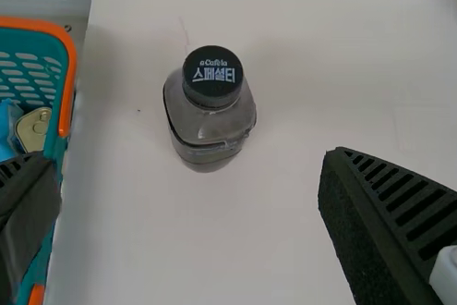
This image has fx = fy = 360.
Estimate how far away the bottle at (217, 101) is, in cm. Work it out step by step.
Actual size ≈ 6.4 cm
Endpoints: (166, 115), (251, 93)
Size in pixels = sqrt((251 - 166)^2 + (115 - 93)^2) = 88 px
Depth = focal length * actual size / size in pixels = 360 * 6.4 / 88 = 26.2 cm
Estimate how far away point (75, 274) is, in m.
0.333
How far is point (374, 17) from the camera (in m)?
0.448
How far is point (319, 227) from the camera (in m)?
0.360
